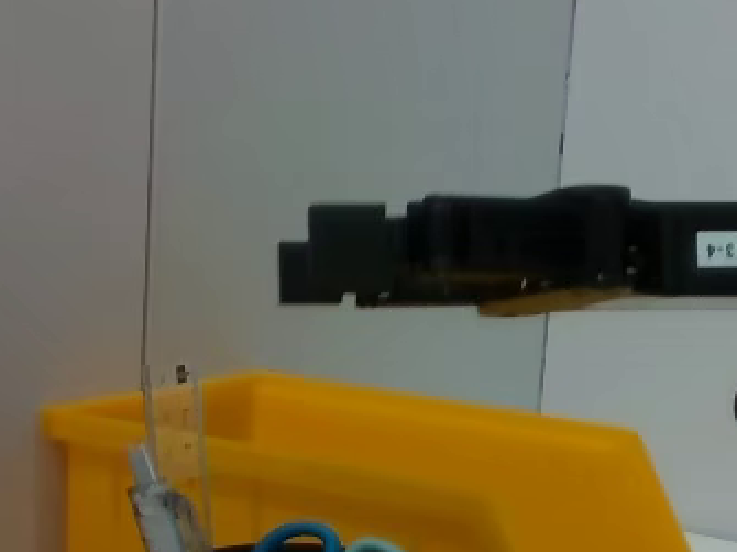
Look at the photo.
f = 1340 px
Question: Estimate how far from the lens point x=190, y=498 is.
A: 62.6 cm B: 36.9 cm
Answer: B

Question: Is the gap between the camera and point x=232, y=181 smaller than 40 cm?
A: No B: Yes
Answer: A

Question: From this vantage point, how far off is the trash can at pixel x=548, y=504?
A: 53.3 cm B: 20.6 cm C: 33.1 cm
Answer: A

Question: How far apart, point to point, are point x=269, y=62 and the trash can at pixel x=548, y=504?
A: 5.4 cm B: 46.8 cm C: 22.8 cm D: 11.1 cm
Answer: C

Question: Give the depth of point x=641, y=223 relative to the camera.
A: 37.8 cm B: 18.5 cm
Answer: A

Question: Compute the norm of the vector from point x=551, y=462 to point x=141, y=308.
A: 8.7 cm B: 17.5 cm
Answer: B

